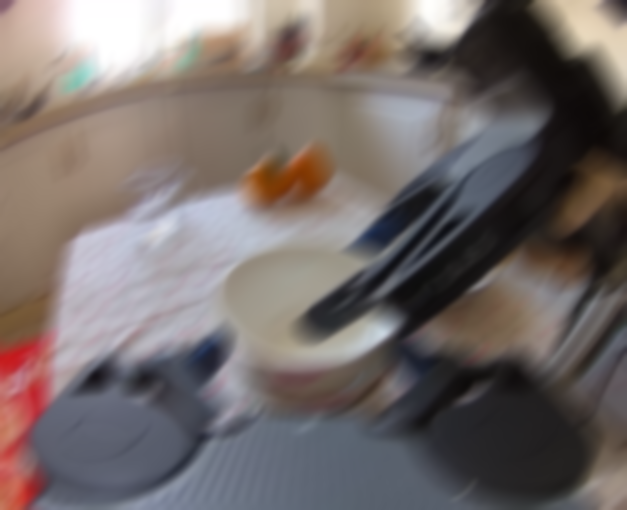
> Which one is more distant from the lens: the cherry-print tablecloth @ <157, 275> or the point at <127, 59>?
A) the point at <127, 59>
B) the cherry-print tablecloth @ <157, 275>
A)
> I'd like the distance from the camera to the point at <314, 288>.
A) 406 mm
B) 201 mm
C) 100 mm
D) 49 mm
B)
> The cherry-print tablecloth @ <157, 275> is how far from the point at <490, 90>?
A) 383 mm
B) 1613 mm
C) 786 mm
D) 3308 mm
A)
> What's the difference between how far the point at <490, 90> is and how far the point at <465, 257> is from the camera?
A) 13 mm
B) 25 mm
B)
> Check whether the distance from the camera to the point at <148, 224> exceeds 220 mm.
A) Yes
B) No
A)
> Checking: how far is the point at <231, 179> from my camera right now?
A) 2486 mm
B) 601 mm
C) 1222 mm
C)
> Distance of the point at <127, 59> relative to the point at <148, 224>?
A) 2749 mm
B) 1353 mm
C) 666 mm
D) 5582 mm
B)
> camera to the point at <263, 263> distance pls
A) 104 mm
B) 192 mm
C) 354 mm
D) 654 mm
B)
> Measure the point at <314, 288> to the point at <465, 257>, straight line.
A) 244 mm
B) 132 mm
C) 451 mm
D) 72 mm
B)
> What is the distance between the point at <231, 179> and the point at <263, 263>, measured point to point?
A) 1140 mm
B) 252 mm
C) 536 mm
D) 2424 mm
A)
